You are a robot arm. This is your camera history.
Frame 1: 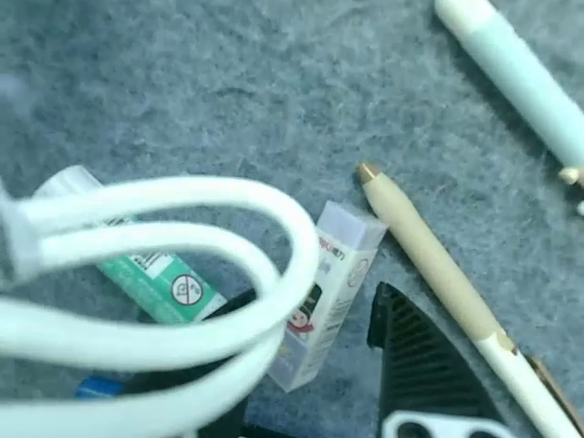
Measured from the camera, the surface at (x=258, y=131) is 13.0 centimeters away.
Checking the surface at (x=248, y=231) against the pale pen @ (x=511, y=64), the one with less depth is the pale pen @ (x=511, y=64).
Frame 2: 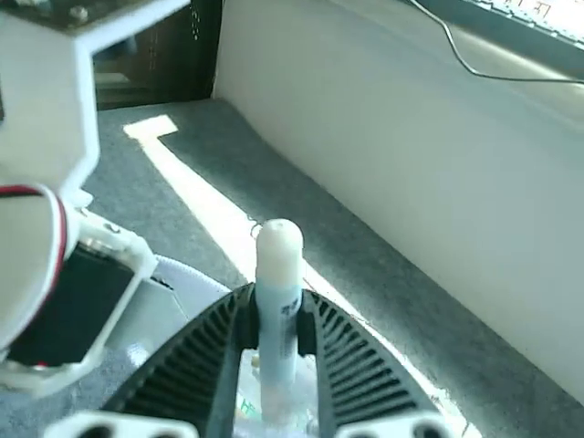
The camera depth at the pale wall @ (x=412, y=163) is 46.8 centimeters.
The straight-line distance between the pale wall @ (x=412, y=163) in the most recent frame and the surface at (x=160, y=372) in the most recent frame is 42.0 centimeters.
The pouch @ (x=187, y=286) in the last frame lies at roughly 17.9 centimeters from the camera.
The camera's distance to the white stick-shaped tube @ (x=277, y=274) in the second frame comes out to 11.0 centimeters.
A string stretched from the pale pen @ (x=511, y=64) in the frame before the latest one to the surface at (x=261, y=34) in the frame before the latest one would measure 7.2 centimeters.
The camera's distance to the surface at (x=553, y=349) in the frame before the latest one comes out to 13.9 centimeters.
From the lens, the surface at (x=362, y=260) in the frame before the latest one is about 12.3 centimeters away.
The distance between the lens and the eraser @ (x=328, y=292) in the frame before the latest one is 12.1 centimeters.
